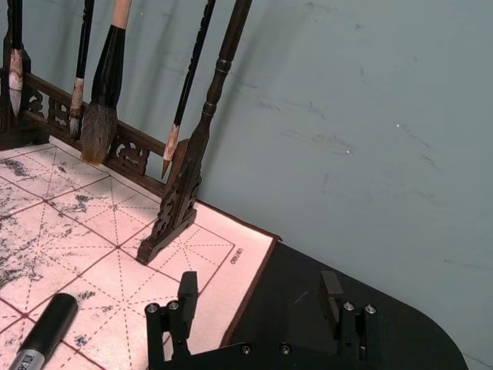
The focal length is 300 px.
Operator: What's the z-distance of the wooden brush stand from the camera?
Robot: Roughly 0.429 m
